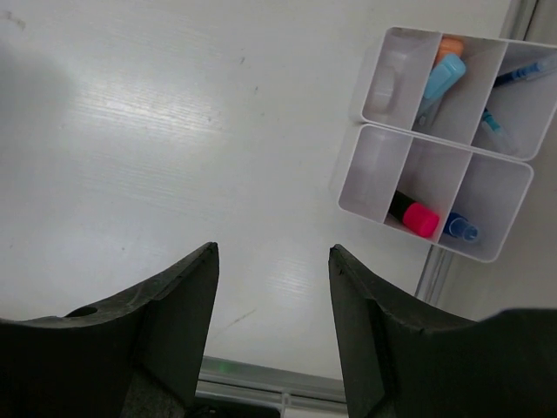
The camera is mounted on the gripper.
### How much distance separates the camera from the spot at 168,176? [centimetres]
That's 42.7 centimetres.

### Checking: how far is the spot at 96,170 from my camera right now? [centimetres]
Around 42.4 centimetres.

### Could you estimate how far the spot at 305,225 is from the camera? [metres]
Estimated at 0.444 metres.

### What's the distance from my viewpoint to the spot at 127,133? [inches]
That's 16.3 inches.

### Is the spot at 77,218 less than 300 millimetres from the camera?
no

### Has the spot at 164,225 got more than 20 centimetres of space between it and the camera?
yes

